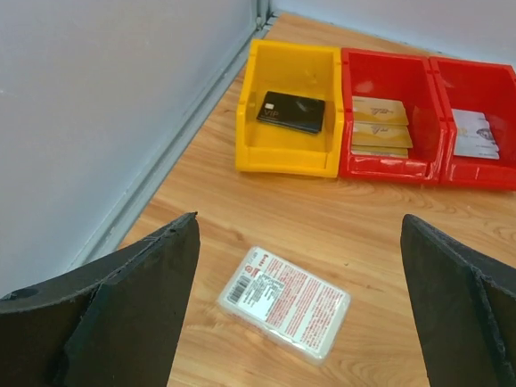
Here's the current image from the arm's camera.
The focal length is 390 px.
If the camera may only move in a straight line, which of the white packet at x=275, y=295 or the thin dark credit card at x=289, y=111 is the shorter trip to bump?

the white packet

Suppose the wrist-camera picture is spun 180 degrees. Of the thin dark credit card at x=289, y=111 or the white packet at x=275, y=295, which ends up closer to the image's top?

the white packet

